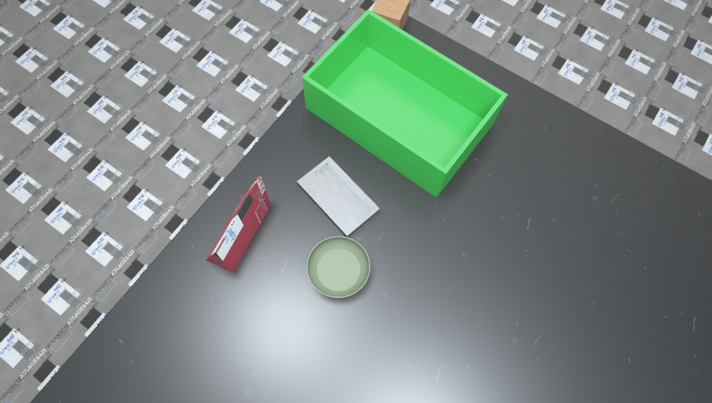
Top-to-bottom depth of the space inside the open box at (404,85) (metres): 0.080
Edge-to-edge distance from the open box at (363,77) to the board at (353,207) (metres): 0.051
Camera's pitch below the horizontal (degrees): 68
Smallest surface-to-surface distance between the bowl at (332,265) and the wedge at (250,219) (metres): 0.094
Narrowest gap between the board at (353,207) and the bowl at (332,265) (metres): 0.007
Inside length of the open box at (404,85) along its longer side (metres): 0.249
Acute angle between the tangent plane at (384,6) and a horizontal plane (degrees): 0
